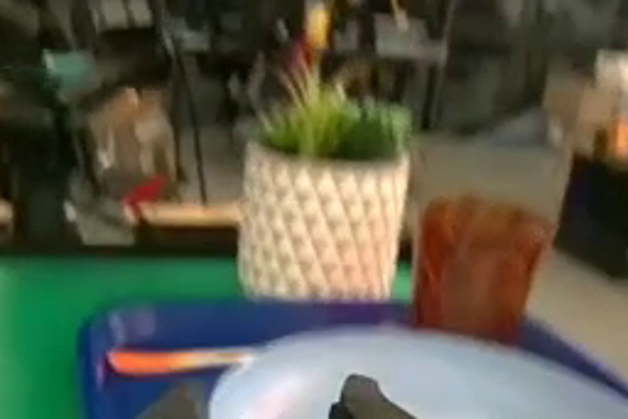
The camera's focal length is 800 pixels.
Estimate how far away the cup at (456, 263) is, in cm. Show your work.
Physical span ≈ 7.6 cm
Edges: (414, 253), (531, 282)
Span in pixels = √((531 - 414)² + (282 - 253)²) = 121 px
Depth = focal length × physical span / span in pixels = 800 × 7.6 / 121 = 50.2 cm
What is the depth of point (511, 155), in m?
5.186
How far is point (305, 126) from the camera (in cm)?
60.3
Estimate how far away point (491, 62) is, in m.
5.043
